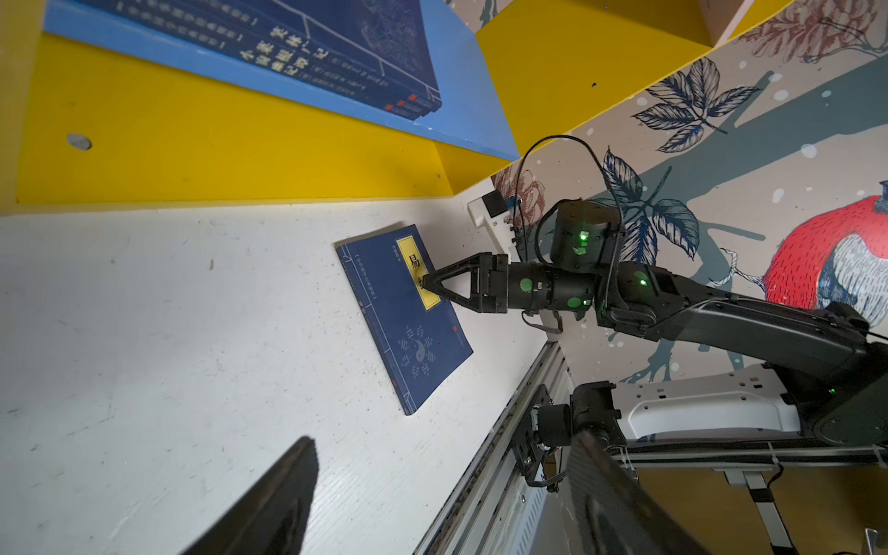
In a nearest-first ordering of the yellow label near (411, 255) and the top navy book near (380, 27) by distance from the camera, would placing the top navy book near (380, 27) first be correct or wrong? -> Correct.
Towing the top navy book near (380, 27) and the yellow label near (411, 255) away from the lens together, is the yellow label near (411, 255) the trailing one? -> No.
